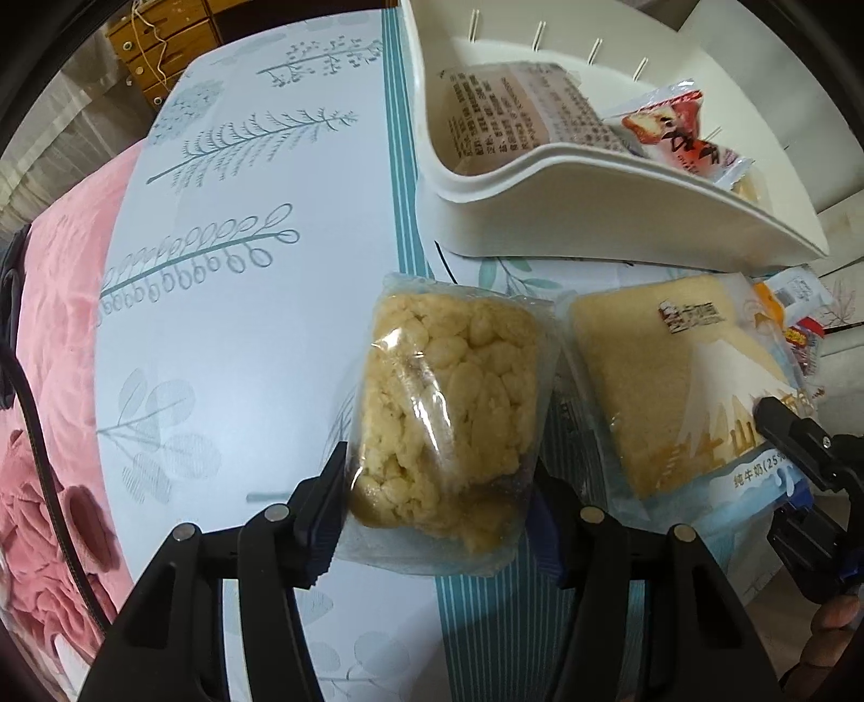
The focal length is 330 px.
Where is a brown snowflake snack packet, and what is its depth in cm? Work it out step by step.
Position in the image: (460, 364)
Endpoints: (355, 414), (537, 449)
Apparent span = √((537 - 355)² + (449 - 414)²) = 185 px
Actual span ≈ 5.7 cm
Distance = focal length · actual span / apparent span = 330 · 5.7 / 185 = 10.2 cm
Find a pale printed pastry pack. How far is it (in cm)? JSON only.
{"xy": [679, 359], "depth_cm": 10.8}
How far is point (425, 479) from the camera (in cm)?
9.2
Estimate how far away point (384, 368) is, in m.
0.100
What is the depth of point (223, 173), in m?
0.152
